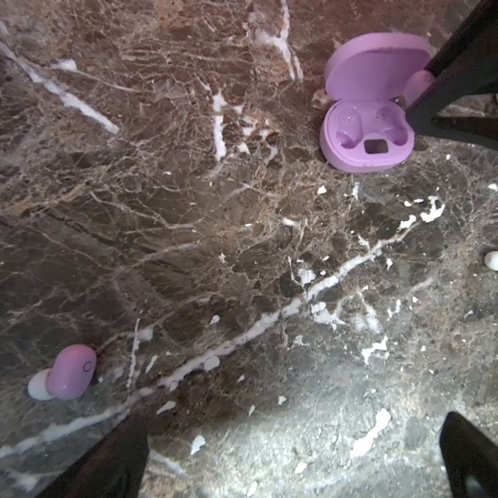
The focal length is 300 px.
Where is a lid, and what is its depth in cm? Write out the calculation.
Position in the image: (372, 65)
Edges: (376, 33), (378, 99)
Span in pixels = sqrt((378 - 376)^2 + (99 - 33)^2) = 66 px
Real span: about 3.7 cm
Depth = focal length * real span / span in pixels = 300 * 3.7 / 66 = 16.8 cm
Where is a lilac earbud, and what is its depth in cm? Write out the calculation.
Position in the image: (63, 381)
Edges: (53, 364), (81, 394)
Span in pixels = sqrt((81 - 53)^2 + (394 - 364)^2) = 41 px
Real span: about 1.7 cm
Depth = focal length * real span / span in pixels = 300 * 1.7 / 41 = 12.4 cm
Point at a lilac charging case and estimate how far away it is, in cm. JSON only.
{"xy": [366, 132], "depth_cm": 17.8}
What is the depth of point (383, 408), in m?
0.17
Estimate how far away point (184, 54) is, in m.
0.18
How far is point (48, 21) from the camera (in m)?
0.16
